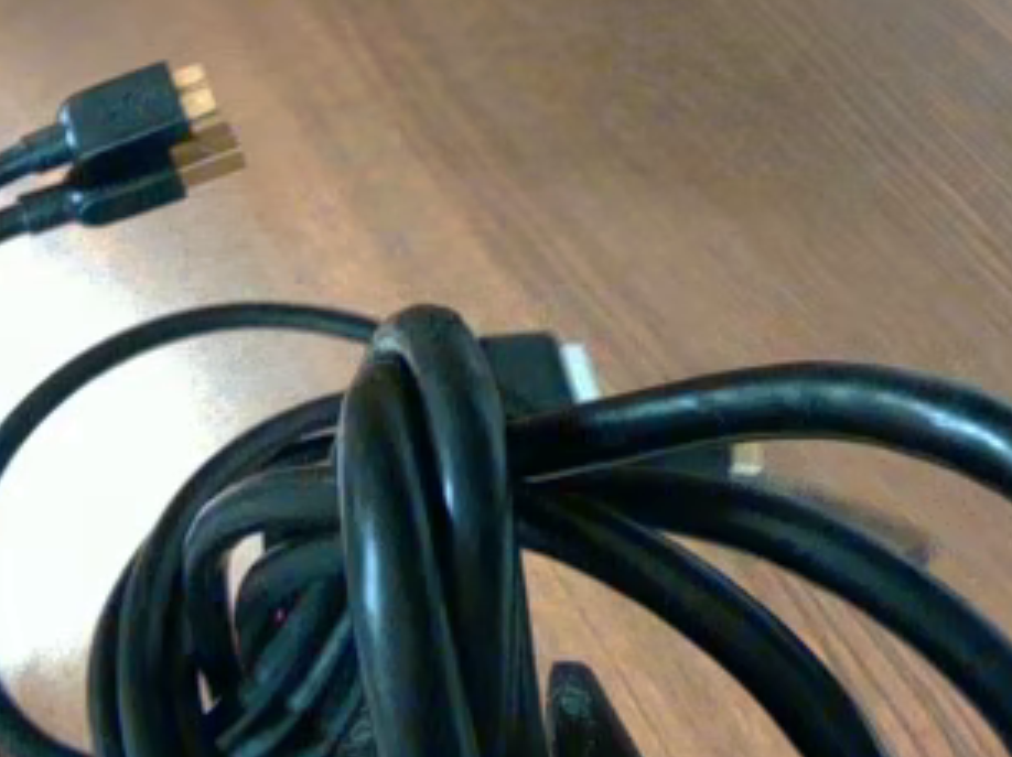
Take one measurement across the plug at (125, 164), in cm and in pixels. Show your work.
Physical size ≈ 2.3 cm
Edge pixels: (96, 88), (143, 209)
Size in pixels = √((143 - 96)² + (209 - 88)²) = 130 px
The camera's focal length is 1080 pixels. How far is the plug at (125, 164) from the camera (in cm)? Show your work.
Depth = focal length × physical size / size in pixels = 1080 × 2.3 / 130 = 19.1 cm
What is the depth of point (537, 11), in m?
0.59
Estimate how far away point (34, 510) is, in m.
0.51
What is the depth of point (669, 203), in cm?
52.5
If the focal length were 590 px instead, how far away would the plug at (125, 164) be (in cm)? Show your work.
Depth = focal length × physical size / size in pixels = 590 × 2.3 / 130 = 10.4 cm
